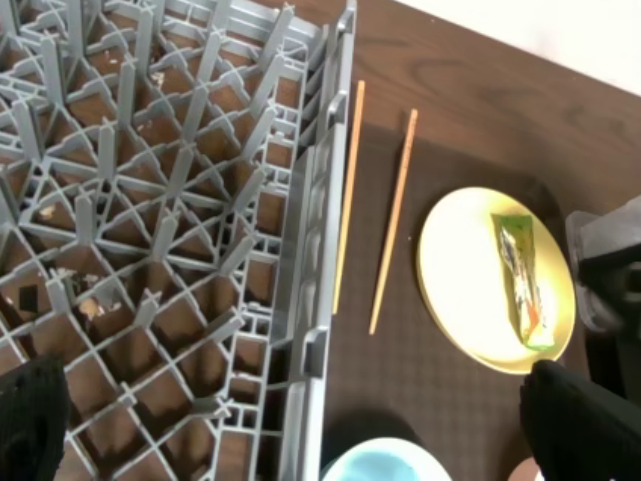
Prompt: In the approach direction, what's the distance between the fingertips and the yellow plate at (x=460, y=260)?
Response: 344 mm

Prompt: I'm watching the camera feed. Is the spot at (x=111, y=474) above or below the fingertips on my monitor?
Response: below

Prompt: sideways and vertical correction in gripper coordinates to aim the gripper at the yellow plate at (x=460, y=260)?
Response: 162 mm to the right; 188 mm down

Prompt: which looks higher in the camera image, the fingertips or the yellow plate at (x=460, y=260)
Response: the yellow plate at (x=460, y=260)

